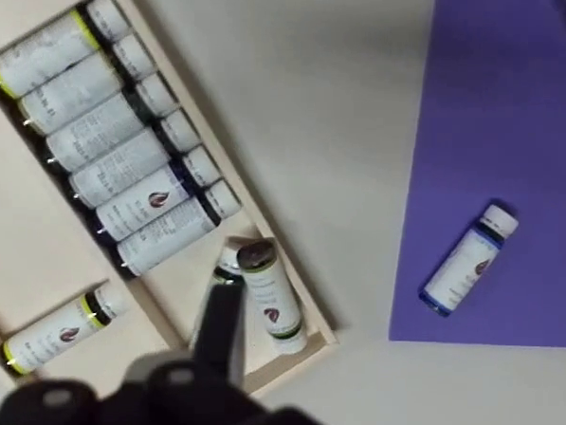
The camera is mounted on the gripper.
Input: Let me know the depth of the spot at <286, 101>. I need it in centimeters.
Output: 42.6 cm
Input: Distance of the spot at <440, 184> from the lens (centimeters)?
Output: 45.3 cm
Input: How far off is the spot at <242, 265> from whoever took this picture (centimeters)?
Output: 40.2 cm
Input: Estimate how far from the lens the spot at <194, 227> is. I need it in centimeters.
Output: 40.8 cm
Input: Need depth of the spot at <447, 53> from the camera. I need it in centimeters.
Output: 43.5 cm
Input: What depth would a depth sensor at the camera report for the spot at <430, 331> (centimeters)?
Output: 47.6 cm
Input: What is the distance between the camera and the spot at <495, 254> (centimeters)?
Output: 44.4 cm
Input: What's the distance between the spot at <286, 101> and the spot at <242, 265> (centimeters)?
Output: 10.4 cm
